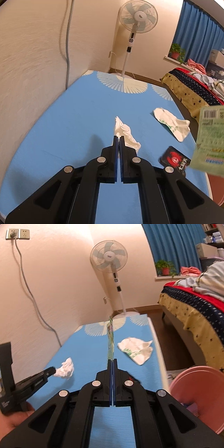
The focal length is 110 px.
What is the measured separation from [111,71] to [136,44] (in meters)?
0.532

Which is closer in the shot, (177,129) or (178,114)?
(177,129)

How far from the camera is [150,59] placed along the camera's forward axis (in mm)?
1323

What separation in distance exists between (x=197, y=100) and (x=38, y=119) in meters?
0.809

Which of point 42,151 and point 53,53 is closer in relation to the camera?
point 42,151

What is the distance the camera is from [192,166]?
0.137m

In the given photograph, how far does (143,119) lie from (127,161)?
0.257 meters

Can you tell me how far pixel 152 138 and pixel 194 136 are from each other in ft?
1.513

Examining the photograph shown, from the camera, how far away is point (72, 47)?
293 millimetres

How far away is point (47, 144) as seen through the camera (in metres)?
0.187

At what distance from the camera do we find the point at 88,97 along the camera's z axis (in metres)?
0.347

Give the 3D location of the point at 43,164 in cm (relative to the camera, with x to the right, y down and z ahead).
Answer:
(-13.3, 9.8, 15.2)

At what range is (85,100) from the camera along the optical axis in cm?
32.9

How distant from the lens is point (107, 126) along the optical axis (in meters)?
0.269

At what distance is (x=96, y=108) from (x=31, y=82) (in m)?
0.197

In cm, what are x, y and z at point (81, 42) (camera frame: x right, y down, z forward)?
(-12.5, -27.4, 34.7)

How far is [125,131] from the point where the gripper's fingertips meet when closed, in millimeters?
29

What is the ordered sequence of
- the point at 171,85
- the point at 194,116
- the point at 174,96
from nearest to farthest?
the point at 194,116
the point at 174,96
the point at 171,85

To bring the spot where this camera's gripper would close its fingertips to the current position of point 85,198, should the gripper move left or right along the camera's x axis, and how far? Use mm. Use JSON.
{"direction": "left", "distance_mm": 24}

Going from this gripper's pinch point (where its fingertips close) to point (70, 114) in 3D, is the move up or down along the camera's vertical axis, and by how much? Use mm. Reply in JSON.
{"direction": "up", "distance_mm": 28}

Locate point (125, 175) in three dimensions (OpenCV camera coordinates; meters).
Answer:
(0.009, 0.043, 0.063)

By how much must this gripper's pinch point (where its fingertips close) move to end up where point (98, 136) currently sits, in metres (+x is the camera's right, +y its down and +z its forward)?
(-0.041, 0.019, 0.109)

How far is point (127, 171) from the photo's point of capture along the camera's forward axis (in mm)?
66

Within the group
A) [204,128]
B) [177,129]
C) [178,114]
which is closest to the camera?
[204,128]

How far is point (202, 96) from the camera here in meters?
0.482

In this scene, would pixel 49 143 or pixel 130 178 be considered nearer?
pixel 130 178

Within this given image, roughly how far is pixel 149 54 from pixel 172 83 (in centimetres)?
65.3
